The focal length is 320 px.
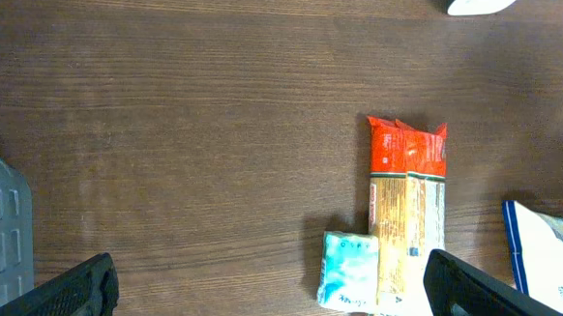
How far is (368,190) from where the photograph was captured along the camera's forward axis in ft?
1.182

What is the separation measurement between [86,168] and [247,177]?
0.159m

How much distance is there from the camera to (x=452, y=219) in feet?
1.238

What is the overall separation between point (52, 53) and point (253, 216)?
0.263m

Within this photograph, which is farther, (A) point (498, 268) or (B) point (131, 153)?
(A) point (498, 268)

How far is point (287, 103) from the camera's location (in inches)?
13.86

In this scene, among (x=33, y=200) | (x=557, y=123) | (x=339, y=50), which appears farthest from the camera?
(x=557, y=123)

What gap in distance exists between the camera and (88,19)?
0.318 metres

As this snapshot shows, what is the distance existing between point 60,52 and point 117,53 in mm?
54

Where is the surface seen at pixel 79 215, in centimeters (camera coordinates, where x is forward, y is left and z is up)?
(29.6, 19.5, -5.6)

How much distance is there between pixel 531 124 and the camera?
417 mm

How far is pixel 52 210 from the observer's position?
29.1 centimetres

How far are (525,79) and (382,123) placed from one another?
0.760 feet

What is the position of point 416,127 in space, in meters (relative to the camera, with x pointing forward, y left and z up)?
(0.382, -0.163, 0.037)

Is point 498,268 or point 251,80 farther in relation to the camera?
point 498,268

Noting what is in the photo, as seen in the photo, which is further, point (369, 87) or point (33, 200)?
point (369, 87)

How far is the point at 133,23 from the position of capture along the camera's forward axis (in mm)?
327

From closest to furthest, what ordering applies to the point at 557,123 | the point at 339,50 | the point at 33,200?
1. the point at 33,200
2. the point at 339,50
3. the point at 557,123

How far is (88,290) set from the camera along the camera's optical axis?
3.27 inches

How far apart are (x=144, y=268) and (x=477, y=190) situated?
0.390 meters

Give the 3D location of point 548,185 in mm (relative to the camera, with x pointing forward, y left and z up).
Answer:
(412, -346, -35)

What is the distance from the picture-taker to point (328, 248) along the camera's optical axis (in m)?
0.317

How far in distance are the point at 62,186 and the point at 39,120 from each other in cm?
7.0
